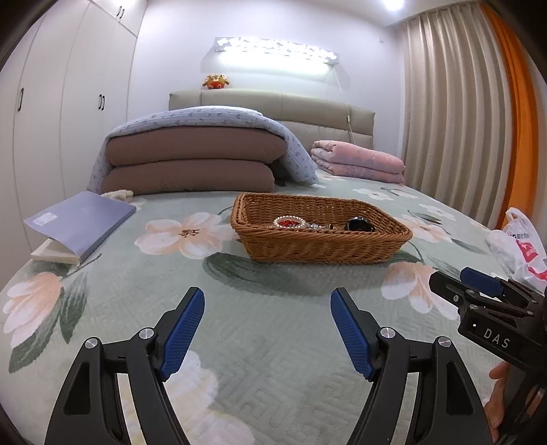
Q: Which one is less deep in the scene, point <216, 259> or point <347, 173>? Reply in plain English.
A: Comparing point <216, 259> with point <347, 173>, the nearer to the camera is point <216, 259>.
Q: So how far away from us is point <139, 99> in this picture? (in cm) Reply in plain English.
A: The distance between the lens and point <139, 99> is 144.5 cm.
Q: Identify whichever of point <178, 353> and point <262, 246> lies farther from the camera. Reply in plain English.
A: From the camera's viewpoint, the farther of point <178, 353> and point <262, 246> is point <262, 246>.
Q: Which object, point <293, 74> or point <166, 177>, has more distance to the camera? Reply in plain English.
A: Of point <293, 74> and point <166, 177>, the one farther from the camera is point <293, 74>.
